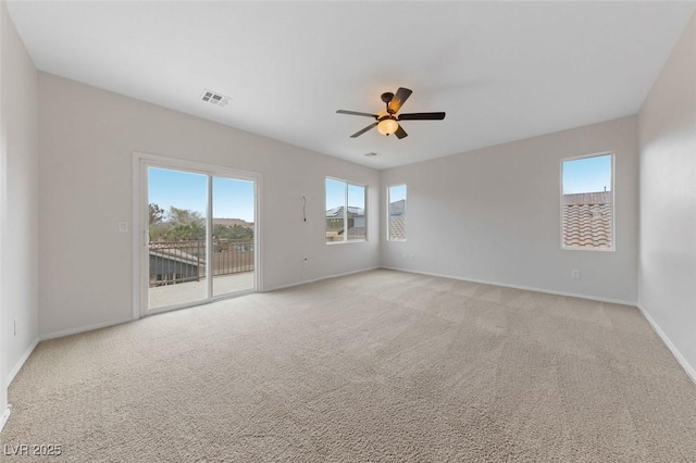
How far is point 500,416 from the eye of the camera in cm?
155

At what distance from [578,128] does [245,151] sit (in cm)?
545

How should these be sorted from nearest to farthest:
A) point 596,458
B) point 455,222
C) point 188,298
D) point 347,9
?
point 596,458 < point 347,9 < point 188,298 < point 455,222

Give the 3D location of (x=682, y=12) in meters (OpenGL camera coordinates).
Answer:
(2.51, 1.65, -1.88)

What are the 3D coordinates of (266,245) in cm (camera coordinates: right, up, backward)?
(-146, -24, -451)

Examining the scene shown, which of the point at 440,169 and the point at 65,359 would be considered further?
the point at 440,169

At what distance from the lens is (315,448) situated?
1.33 m

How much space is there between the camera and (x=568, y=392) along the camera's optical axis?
1.77 metres

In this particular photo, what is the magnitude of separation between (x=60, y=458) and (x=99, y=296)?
2201mm

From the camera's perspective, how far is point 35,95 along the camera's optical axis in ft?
8.30

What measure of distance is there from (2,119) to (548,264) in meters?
6.49

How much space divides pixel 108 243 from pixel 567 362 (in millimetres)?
4886

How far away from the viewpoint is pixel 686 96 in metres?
2.07

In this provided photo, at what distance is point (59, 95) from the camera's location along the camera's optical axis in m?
2.69

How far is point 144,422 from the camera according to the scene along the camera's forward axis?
4.94 feet

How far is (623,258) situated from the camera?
3.71 meters

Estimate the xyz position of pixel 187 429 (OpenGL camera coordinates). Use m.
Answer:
(-0.93, -1.15, -1.45)

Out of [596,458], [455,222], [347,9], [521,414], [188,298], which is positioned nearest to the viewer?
[596,458]

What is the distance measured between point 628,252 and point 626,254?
0.03m

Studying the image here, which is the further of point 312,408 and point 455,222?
point 455,222

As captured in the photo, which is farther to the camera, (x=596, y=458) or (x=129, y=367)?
(x=129, y=367)

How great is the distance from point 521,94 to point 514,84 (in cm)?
31

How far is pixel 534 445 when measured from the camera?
1.34 metres
